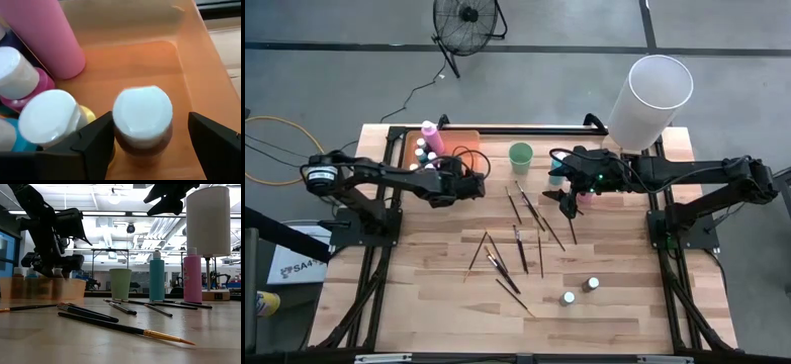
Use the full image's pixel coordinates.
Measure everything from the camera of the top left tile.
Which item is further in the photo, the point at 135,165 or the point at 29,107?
the point at 135,165

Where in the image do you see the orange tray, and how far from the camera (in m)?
[196, 65], 0.200 m

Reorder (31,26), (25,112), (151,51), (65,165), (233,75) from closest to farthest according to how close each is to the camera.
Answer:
1. (65,165)
2. (25,112)
3. (31,26)
4. (233,75)
5. (151,51)

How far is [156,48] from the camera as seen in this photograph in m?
0.223

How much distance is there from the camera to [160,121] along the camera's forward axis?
70mm

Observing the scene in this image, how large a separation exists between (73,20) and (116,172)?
177 millimetres

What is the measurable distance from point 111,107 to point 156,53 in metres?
0.095

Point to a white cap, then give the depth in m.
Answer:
(142, 113), 0.072 m

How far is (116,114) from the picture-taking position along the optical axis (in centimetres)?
7.4

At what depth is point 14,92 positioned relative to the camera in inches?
4.22

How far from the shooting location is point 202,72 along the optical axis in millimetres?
193

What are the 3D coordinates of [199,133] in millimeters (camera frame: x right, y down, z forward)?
(41, 22, 80)

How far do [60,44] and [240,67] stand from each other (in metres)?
0.214

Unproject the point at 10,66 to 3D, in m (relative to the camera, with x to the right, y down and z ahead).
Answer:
(-0.063, -0.014, 0.100)

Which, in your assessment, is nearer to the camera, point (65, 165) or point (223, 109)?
point (65, 165)

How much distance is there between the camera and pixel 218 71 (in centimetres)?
19.1

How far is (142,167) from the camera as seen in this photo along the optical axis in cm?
15.2

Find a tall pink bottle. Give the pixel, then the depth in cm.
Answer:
(45, 34), 16.2 cm

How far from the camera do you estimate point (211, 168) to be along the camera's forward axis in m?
0.072
